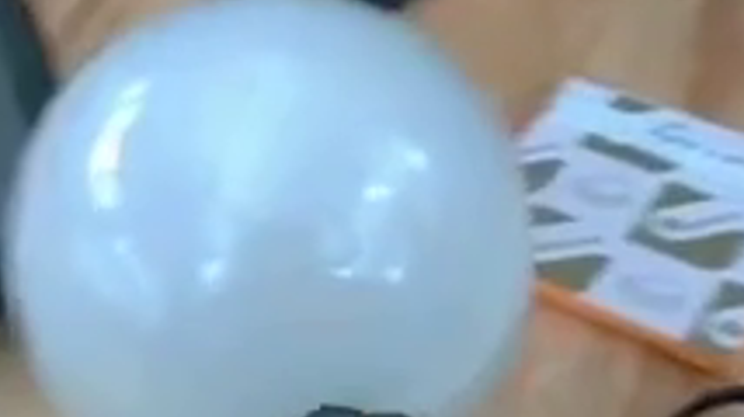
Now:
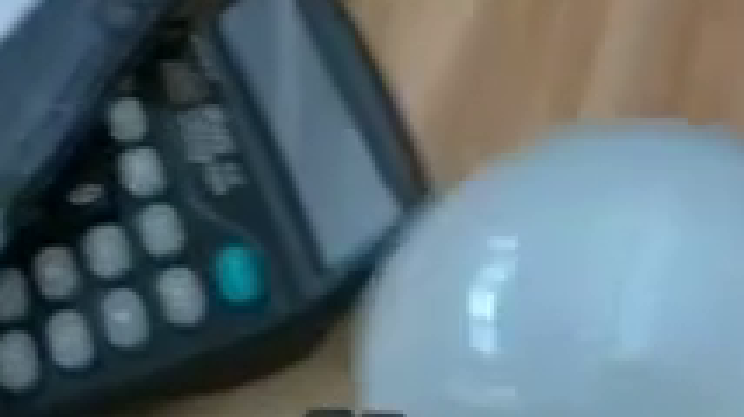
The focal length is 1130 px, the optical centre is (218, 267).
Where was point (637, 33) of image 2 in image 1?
hidden
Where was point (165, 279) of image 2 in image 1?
out of view
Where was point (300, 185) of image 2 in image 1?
out of view
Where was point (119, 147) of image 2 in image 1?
out of view
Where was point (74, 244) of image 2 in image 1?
out of view
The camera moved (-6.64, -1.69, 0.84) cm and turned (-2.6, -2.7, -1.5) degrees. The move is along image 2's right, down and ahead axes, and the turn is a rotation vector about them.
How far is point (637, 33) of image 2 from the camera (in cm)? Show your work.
Match in image 1: hidden, so can't triangulate
Estimated depth: about 33.8 cm
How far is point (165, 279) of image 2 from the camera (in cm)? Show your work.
Match in image 1: out of view, so can't triangulate
Estimated depth: about 26.4 cm
